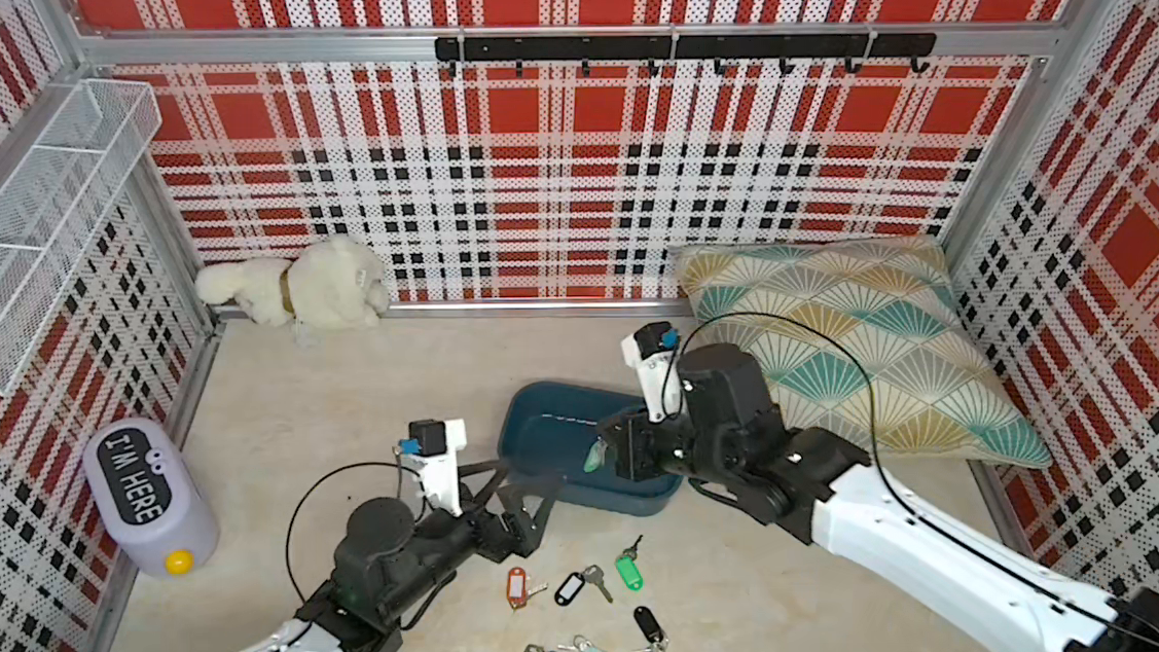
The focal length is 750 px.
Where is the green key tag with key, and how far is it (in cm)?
(625, 562), 95.1 cm
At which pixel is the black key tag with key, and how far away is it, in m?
(643, 619), 0.902 m
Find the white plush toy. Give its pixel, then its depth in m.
(334, 281), 1.136 m
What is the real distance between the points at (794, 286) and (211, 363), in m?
0.883
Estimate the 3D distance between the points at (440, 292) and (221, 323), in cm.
36.5
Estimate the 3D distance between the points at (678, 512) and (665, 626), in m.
0.157
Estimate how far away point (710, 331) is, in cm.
105.3
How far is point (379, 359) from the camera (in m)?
1.185
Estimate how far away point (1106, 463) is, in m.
0.883
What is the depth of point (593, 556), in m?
0.965
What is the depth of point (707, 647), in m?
0.890
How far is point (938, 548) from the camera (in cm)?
50.1
